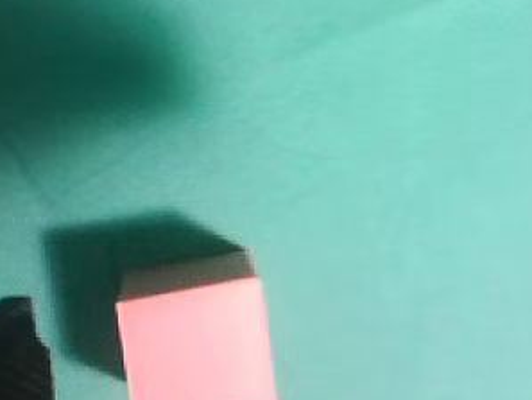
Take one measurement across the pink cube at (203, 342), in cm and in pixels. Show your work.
Real size ~ 3.0 cm
Endpoints: (125, 358), (267, 330)
Apparent size = sqrt((267 - 125)**2 + (358 - 330)**2) = 145 px
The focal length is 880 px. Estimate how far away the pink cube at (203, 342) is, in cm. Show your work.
Distance = focal length * real size / apparent size = 880 * 3.0 / 145 = 18.2 cm
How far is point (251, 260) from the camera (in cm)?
20.5
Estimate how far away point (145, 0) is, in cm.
20.6
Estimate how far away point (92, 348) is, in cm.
21.1
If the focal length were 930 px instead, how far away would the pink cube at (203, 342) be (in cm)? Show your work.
Distance = focal length * real size / apparent size = 930 * 3.0 / 145 = 19.2 cm
